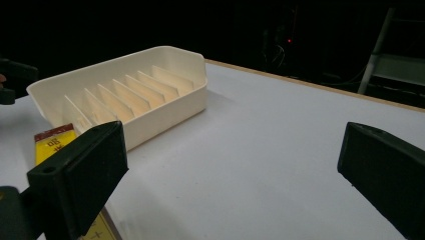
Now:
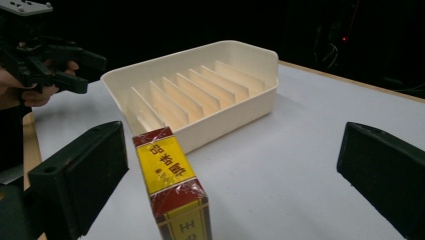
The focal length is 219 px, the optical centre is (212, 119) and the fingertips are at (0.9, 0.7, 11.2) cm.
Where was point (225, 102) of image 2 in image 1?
[155, 103]
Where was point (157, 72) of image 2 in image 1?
[92, 79]
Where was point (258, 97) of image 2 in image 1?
[186, 96]
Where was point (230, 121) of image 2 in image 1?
[162, 120]
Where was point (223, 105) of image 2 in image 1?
[153, 106]
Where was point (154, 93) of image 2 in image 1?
[90, 100]
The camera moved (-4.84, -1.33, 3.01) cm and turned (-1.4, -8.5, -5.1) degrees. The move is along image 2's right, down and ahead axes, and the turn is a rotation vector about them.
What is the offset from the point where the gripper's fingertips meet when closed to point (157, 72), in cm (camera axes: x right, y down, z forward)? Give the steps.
In image 1: (92, 79)
Lens distortion: small, but there's too little parallax to triangulate reliably
Depth by eye ≈ 34.8 cm
Right of the camera = (x - centre x) * depth / focal length = (157 - 212) * 34.8 / 219 = -8.7 cm
Down from the camera = (y - centre y) * depth / focal length = (72 - 119) * 34.8 / 219 = -7.5 cm
From the fingertips = (right, down, depth) - fingertips = (-8.7, -7.5, 34.8) - (0.9, 0.7, 11.2) = (-9.6, -8.2, 23.6) cm
Is that point where the fingertips would close? no
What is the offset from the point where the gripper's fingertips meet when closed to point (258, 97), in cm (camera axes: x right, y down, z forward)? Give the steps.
In image 1: (186, 96)
Lens distortion: small
Corrected for the turn = (186, 96) rotated by (1.4, 8.5, 5.1) degrees = (221, 90)
Parallax in x = 221 - 258 = -37 px
Pixels from centre = 221 - 212 = 9 px
Depth = (focal length * move right - pixels from centre * move ahead) / parallax = (219 * (-4.84) - 9 * 3.01) / (-37) = (-1059.96 - 27.09) / (-37) = -1087.05 / (-37) = 29.4 cm
Right of the camera = (x - centre x) * depth / focal length = (258 - 212) * 29.4 / 219 = 6.2 cm
Down from the camera = (y - centre y) * depth / focal length = (97 - 119) * 29.4 / 219 = -3.0 cm
From the fingertips = (right, down, depth) - fingertips = (6.2, -3.0, 29.4) - (0.9, 0.7, 11.2) = (5.3, -3.7, 18.2) cm
Is that point where the fingertips would close? no
